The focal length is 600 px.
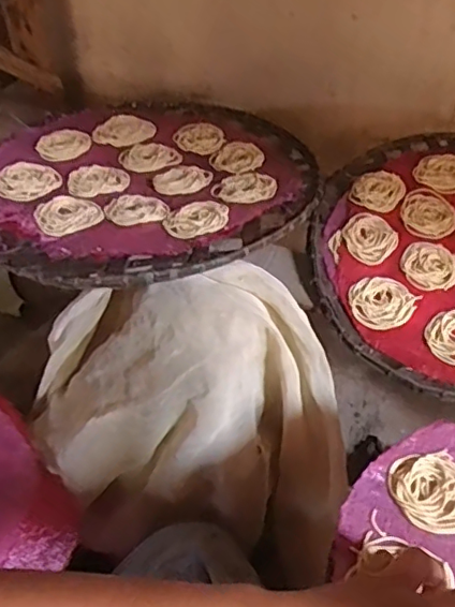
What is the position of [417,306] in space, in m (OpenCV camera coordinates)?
(0.213, 0.003, 0.660)

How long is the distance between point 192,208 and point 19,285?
591 mm

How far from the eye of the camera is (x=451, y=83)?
0.954 meters

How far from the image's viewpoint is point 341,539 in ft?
1.388

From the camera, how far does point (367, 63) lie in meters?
0.995

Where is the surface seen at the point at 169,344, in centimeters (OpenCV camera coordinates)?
(-5.6, 4.1, 58.9)

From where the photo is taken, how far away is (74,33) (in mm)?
1198

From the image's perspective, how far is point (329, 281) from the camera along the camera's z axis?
0.693 metres

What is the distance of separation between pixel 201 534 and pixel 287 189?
40.2 centimetres

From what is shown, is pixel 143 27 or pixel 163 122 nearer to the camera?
pixel 163 122

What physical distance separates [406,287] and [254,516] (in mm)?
310

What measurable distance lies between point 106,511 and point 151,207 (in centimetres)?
34.9

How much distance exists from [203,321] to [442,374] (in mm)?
253

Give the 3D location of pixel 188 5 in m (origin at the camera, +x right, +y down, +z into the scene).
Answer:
(-0.064, -0.511, 1.108)

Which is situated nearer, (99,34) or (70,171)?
(70,171)

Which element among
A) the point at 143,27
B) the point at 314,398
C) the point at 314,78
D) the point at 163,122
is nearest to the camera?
the point at 314,398

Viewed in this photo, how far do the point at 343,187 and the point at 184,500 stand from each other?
44.4 cm

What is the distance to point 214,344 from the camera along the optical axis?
1.906 feet

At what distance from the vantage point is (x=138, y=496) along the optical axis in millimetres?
667

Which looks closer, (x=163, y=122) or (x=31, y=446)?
(x=31, y=446)

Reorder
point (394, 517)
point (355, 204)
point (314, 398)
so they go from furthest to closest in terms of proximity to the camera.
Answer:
point (355, 204) > point (314, 398) > point (394, 517)

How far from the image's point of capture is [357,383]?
1.052 m

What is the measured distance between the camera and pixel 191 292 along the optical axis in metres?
0.593
